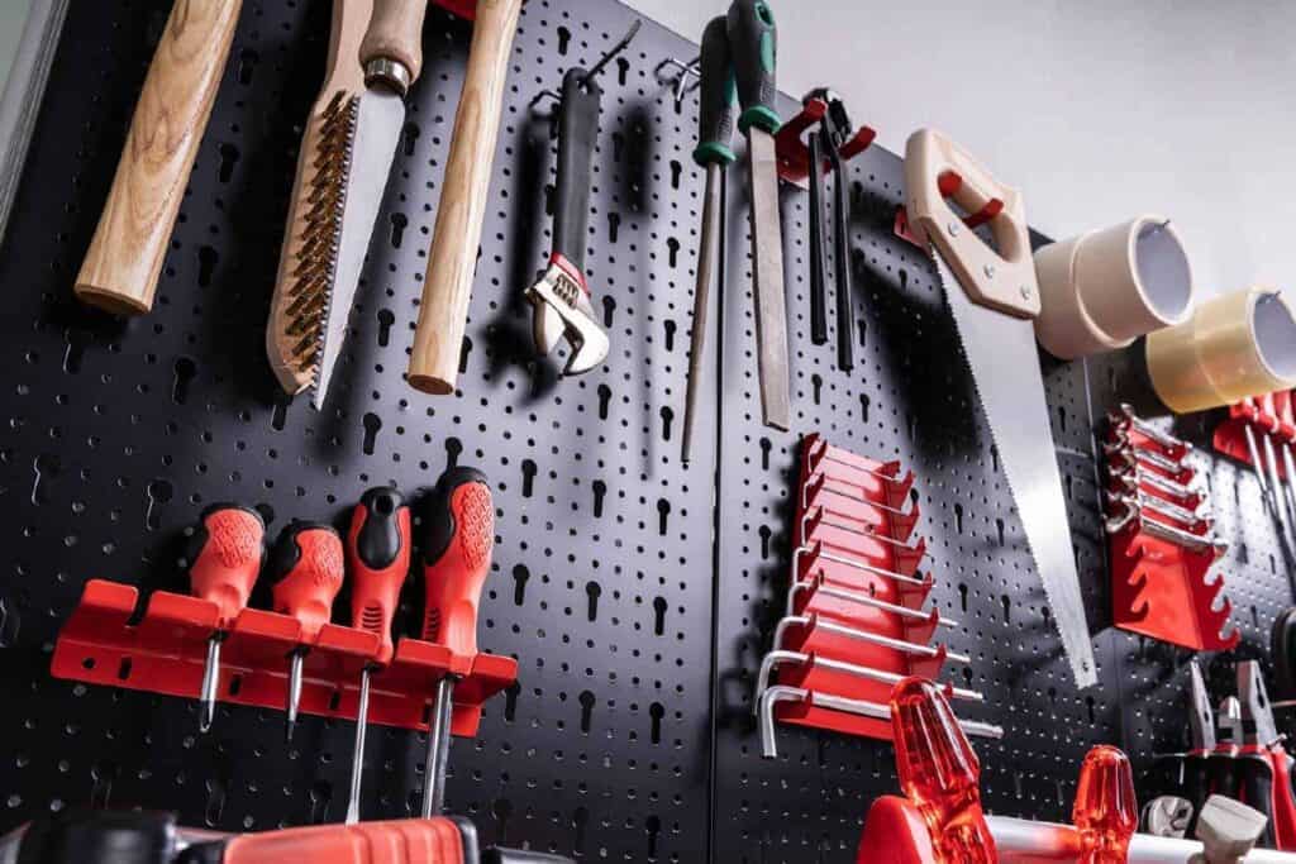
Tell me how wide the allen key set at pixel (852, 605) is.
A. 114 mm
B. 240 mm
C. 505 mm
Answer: A. 114 mm
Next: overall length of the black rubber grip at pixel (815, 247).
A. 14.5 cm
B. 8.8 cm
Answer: A. 14.5 cm
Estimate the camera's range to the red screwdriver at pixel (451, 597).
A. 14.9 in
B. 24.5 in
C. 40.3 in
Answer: C. 40.3 in
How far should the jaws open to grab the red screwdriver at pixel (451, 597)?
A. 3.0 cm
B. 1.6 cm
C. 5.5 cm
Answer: A. 3.0 cm
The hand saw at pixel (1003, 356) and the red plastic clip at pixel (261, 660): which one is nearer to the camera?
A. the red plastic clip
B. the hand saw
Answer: A. the red plastic clip
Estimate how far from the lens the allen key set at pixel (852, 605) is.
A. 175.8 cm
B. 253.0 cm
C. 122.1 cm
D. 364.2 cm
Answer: C. 122.1 cm
